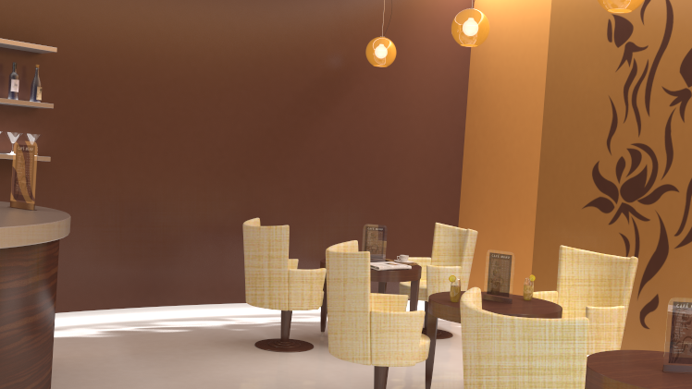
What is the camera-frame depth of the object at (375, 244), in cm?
711.0
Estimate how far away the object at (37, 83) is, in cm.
651.8
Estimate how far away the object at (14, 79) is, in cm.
638.2
